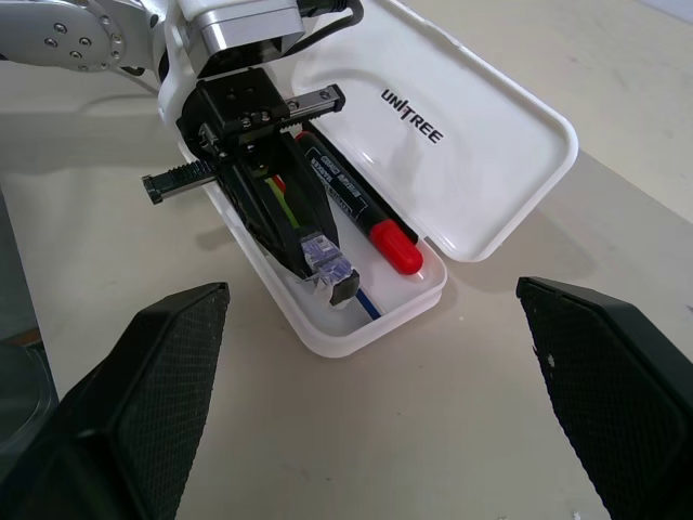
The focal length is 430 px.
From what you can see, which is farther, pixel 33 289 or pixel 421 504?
pixel 33 289

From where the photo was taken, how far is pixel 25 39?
216 mm

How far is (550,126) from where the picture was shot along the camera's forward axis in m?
0.202

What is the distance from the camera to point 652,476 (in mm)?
60

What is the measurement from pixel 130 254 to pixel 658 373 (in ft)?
0.790

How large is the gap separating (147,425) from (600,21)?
2.203 ft

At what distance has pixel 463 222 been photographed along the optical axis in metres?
0.232

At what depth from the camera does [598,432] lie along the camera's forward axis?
71 millimetres

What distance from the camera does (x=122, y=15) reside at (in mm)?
219

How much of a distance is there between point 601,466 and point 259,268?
0.616 feet

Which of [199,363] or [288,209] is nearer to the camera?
[199,363]

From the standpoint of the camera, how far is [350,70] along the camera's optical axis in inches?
10.90

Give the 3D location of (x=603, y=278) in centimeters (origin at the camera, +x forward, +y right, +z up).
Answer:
(26.0, 16.1, -1.2)

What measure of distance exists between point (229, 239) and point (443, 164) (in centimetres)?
13.0

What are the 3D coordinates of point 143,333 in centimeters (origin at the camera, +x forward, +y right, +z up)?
(7.0, -3.3, -1.2)

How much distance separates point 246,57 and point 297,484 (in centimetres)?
18.1

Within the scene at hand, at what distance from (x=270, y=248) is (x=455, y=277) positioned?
0.371 feet

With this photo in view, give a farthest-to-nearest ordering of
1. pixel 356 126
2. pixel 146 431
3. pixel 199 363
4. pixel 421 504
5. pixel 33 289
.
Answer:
pixel 356 126
pixel 33 289
pixel 421 504
pixel 199 363
pixel 146 431

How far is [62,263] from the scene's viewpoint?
0.750 feet

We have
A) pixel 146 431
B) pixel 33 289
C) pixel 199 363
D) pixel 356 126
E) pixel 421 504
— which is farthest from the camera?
pixel 356 126

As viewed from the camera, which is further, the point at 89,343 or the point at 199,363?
the point at 89,343

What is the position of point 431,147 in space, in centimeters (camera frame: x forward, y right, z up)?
(24.3, 5.1, 6.4)

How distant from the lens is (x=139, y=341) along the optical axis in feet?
0.222
